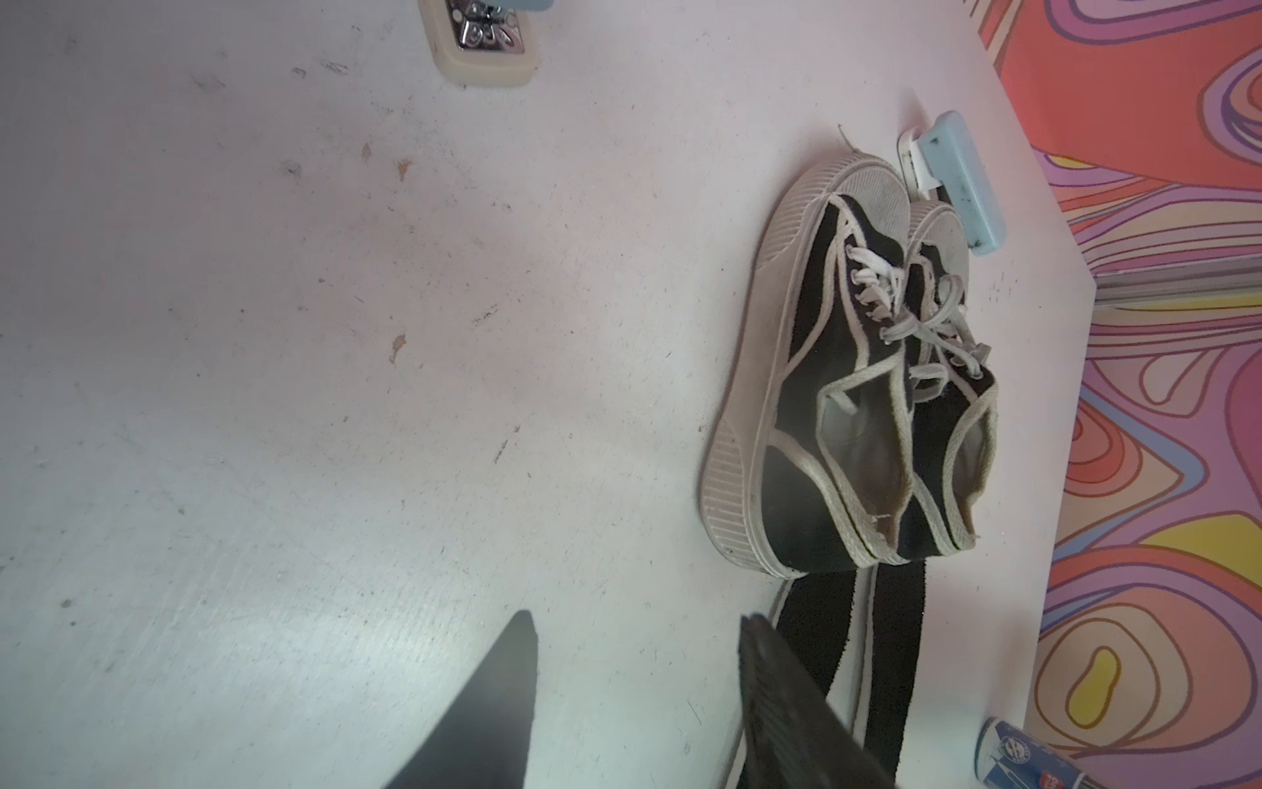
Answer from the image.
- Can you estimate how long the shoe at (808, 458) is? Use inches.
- around 8.4in
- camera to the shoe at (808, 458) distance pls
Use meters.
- The shoe at (808, 458) sits about 0.209m away.
